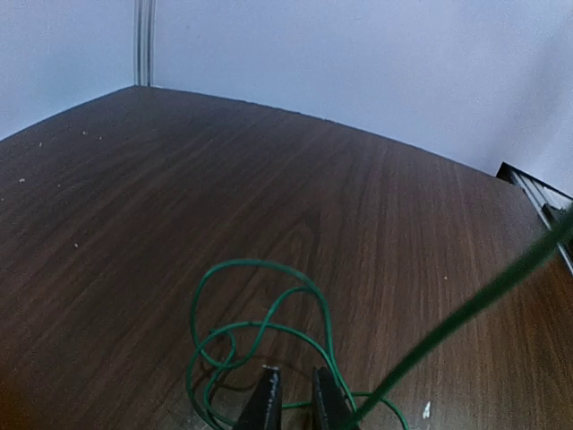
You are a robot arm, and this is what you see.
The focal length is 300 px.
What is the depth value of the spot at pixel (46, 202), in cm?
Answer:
18.9 centimetres from the camera.
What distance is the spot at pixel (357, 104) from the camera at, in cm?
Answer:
Around 45.3 centimetres.
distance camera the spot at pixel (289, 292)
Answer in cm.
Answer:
16.4 centimetres.
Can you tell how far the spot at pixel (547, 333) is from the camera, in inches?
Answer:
Estimated at 6.1 inches.
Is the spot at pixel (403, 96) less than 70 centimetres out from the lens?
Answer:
Yes.
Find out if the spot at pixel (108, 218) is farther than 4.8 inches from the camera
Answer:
Yes.
